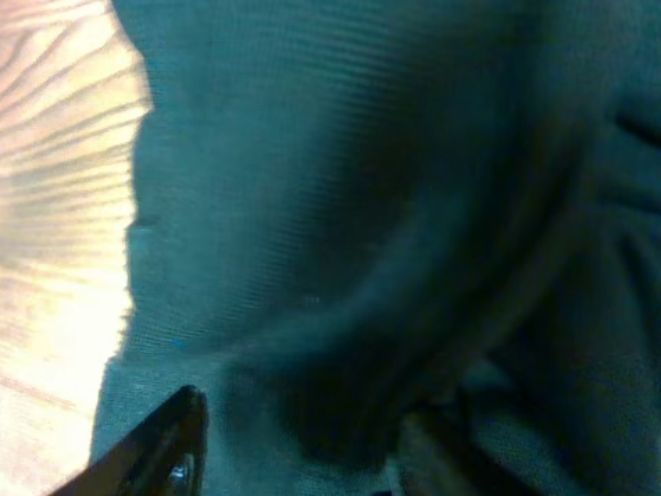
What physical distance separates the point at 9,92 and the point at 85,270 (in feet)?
0.351

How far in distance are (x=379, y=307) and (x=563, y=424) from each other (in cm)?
5.4

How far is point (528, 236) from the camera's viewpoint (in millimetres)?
122

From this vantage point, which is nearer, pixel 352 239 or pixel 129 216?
pixel 352 239

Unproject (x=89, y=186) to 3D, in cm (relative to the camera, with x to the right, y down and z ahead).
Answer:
(-11.8, -3.0, 21.1)

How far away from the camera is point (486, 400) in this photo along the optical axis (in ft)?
0.426

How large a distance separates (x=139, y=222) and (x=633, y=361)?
0.607ft

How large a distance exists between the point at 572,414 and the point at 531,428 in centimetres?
1.2

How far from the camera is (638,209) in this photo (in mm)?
120

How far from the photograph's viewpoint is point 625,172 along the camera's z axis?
0.121 m

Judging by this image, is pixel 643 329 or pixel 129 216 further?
pixel 129 216

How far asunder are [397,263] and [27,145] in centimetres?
21.2

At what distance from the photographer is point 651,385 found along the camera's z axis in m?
0.113

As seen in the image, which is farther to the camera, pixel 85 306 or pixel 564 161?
pixel 85 306

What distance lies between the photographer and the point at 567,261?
0.119 m

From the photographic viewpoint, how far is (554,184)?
4.78 inches

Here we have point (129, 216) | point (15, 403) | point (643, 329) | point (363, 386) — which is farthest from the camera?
point (15, 403)

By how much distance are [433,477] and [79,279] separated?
208mm

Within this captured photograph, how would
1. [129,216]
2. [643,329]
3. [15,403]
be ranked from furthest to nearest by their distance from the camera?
[15,403], [129,216], [643,329]

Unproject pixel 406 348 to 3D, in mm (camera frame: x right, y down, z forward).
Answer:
(22, 29, 133)

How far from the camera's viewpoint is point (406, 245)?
0.131 m

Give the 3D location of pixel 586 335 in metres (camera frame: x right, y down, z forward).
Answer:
(0.062, 0.021, 0.115)

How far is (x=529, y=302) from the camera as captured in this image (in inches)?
4.80
